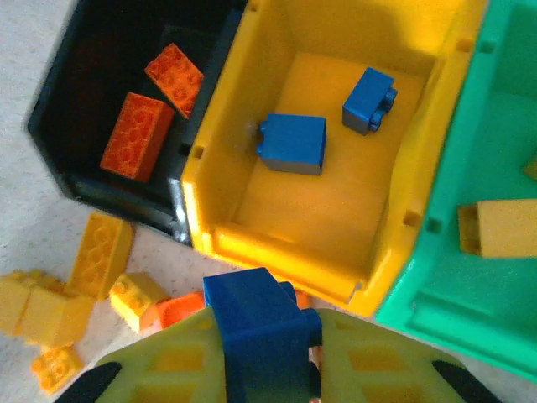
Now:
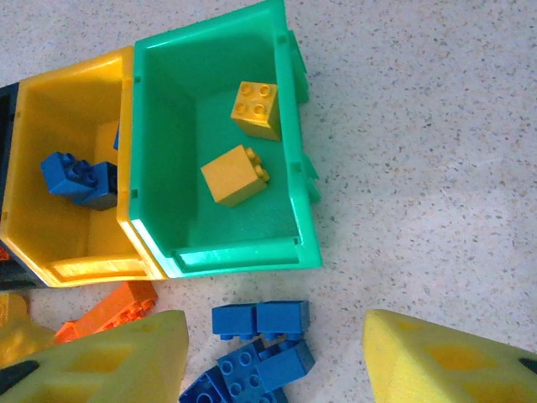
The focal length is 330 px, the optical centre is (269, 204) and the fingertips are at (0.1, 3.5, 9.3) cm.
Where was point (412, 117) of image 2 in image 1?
out of view
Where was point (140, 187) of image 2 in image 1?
[447, 220]
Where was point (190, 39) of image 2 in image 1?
out of view
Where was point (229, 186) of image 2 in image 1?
[510, 245]
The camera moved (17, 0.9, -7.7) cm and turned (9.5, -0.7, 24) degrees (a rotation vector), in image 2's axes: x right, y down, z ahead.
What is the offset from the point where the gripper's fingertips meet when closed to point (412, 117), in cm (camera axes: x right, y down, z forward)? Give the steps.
Match in image 1: out of view, so can't triangulate
Depth ≈ 25.5 cm
Right of the camera = (x - centre x) × depth / focal length = (412 - 269) × 25.5 / 330 = 11.1 cm
Down from the camera = (y - centre y) × depth / focal length = (117 - 204) × 25.5 / 330 = -6.7 cm
From the fingertips = (right, down, depth) - fingertips = (11.1, -6.7, 25.5) - (0.1, 3.5, 9.3) = (11.0, -10.2, 16.2) cm
Between the fingers? no
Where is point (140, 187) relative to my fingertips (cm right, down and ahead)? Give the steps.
Match in image 1: (447, 220)
Lens distortion: small
Corrected for the turn = (447, 220) rotated by (-9.5, 0.7, -24) degrees = (455, 198)
Parallax in x = 455 - 140 = 315 px
Pixels from centre = 455 - 269 = 186 px
Depth = (focal length × move right - pixels from centre × move ahead) / parallax = (330 × 17 - 186 × (-7.7)) / 315 = (5610 - (-1432.2)) / 315 = 7042.2 / 315 = 22.4 cm
Right of the camera = (x - centre x) × depth / focal length = (140 - 269) × 22.4 / 330 = -8.8 cm
Down from the camera = (y - centre y) × depth / focal length = (187 - 204) × 22.4 / 330 = -1.2 cm
From the fingertips = (right, down, depth) - fingertips = (-8.8, -1.2, 22.4) - (0.1, 3.5, 9.3) = (-8.9, -4.7, 13.1) cm
Between the fingers? no
